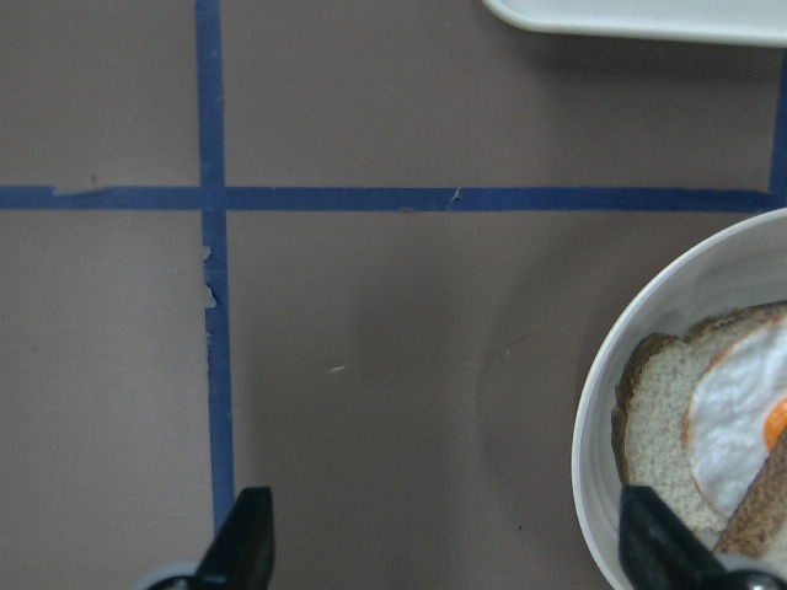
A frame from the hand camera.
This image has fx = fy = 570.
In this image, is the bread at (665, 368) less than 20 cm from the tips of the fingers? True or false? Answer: True.
